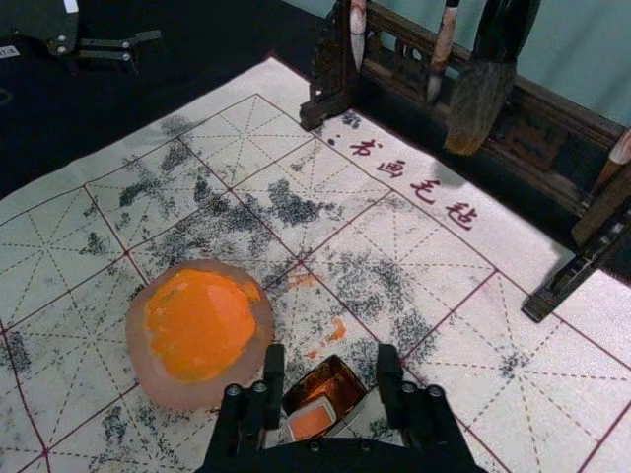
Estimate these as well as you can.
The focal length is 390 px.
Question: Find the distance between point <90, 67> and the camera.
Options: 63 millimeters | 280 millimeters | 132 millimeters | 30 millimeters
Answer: 280 millimeters

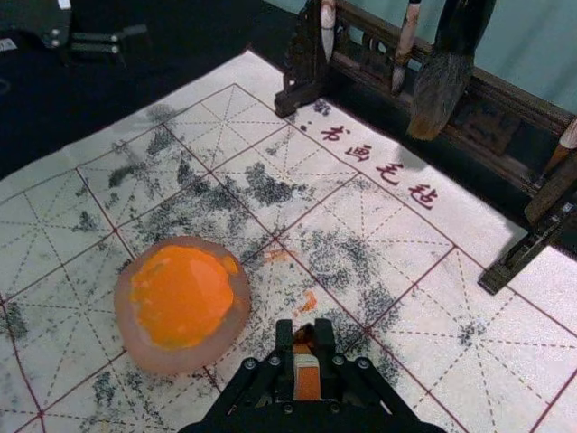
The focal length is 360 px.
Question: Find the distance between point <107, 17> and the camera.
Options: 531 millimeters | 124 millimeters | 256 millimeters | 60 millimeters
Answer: 531 millimeters

